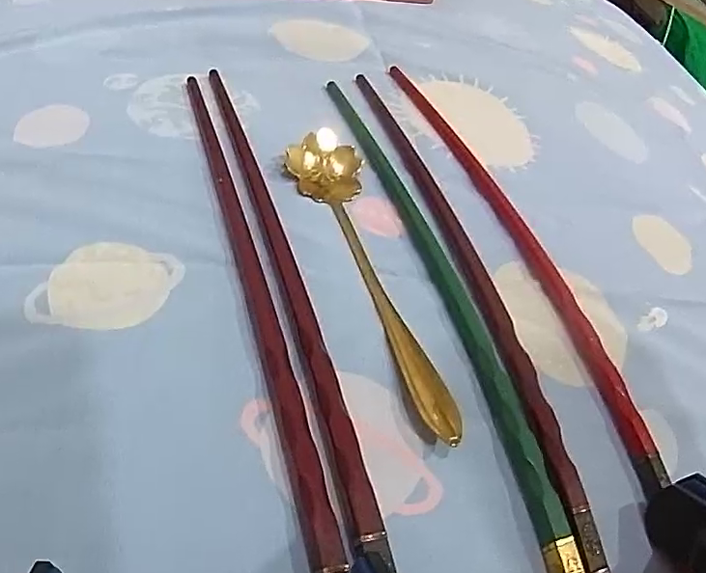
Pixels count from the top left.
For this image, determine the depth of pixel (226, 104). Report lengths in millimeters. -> 228 millimeters or so.
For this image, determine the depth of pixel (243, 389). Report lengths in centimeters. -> 14.9 centimeters, roughly.
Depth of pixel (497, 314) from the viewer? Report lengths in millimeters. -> Maybe 186 millimeters.
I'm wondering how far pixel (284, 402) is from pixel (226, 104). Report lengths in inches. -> Estimated: 5.3 inches.
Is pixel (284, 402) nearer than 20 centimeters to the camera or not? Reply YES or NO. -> YES
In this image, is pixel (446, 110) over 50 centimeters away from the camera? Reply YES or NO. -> NO
